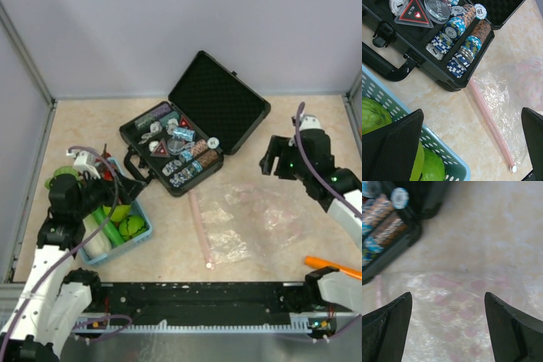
How far off are the gripper fingertips from the zipper near 488,113?
approx. 265 millimeters
How far must the jaws travel forward to reach the level of the green leafy ball near 363,113?
approx. 24 millimeters
Would you need to slide right to line up with the green leafy ball near 363,113?
no
